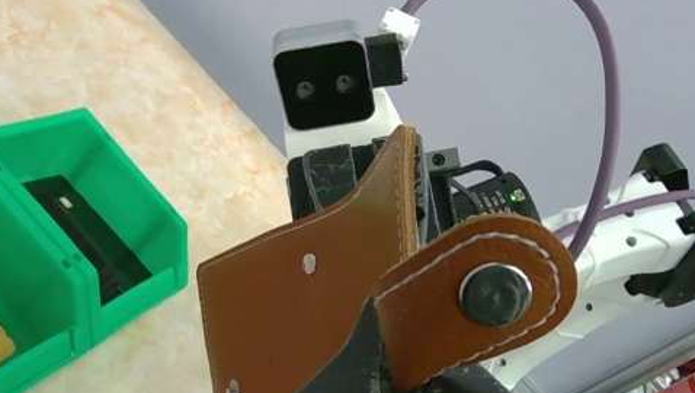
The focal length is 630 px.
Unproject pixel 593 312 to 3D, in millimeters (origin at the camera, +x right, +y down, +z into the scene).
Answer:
(210, 99, 514)

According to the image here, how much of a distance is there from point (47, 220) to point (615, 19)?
653 millimetres

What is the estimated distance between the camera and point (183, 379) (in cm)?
57.9

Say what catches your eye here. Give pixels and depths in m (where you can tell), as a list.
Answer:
- green bin [137,205]: 0.595 m
- card holder [297,307]

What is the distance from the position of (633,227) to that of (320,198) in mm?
268

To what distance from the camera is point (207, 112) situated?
86.0 cm

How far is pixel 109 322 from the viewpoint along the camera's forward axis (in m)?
0.522

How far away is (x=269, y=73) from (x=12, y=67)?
354 millimetres

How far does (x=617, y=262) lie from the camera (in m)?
0.427

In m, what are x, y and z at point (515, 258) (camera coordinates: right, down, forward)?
(0.023, 0.009, 0.085)

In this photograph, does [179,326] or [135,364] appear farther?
[179,326]

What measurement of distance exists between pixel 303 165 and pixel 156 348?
37.5 cm

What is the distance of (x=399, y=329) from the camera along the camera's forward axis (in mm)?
94

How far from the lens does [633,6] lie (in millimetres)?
738

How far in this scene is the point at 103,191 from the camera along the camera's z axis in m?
0.604

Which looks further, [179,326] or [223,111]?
[223,111]

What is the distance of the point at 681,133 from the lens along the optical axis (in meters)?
0.763

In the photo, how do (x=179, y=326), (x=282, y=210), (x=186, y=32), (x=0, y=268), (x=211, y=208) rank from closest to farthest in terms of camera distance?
(x=0, y=268) < (x=179, y=326) < (x=211, y=208) < (x=282, y=210) < (x=186, y=32)
